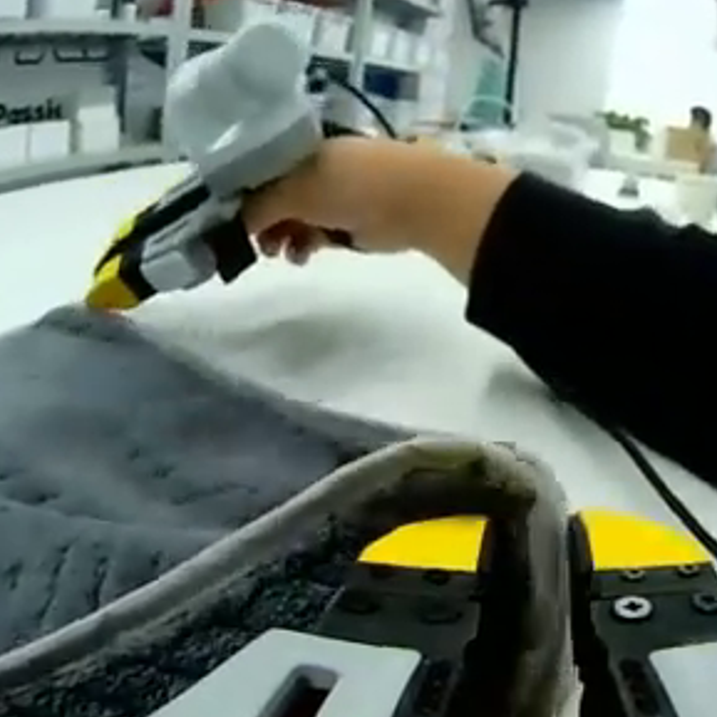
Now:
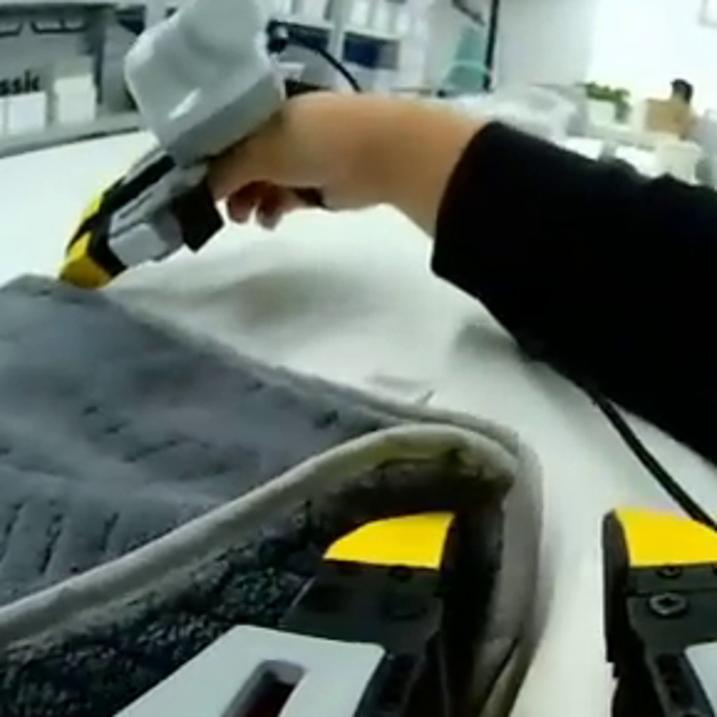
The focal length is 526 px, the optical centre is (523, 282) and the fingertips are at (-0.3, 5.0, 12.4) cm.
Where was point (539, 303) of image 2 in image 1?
[568, 349]
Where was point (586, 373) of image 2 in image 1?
[612, 415]
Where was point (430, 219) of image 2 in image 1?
[464, 269]
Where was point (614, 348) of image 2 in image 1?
[639, 393]
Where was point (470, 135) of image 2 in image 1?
[503, 187]
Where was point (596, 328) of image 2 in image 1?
[623, 364]
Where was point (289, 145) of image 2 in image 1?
[322, 186]
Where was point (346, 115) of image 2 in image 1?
[381, 161]
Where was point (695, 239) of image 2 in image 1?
out of view
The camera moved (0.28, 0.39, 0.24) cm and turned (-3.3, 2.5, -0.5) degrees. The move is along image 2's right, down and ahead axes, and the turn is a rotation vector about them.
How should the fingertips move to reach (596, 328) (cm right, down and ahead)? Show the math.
Match in image 1: (623, 364)
Lens distortion: small
Corrected for the turn = (623, 364) rotated by (3.3, -2.5, 0.5) degrees = (598, 333)
Parallax in y = 333 - 328 = 5 px, too small to triangulate
Depth ≈ 25.4 cm
Right of the camera = (x - centre x) · depth / focal length = (596 - 523) · 25.4 / 526 = 3.5 cm
Down from the camera = (y - centre y) · depth / focal length = (328 - 282) · 25.4 / 526 = 2.2 cm
From the fingertips = (right, down, depth) - fingertips = (3.5, 2.2, 25.4) - (-0.3, 5.0, 12.4) = (3.8, -2.8, 13.0) cm
Would closing now pinch that exact spot? no
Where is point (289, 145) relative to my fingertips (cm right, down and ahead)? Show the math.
Match in image 1: (322, 186)
Lens distortion: too large to triangulate
Depth ≈ 26.6 cm
Right of the camera ≈ -13.1 cm
Down from the camera ≈ -7.6 cm
From the fingertips = (right, down, depth) - fingertips = (-13.1, -7.6, 26.6) - (-0.3, 5.0, 12.4) = (-12.8, -12.6, 14.2) cm
Would closing now pinch that exact spot? no
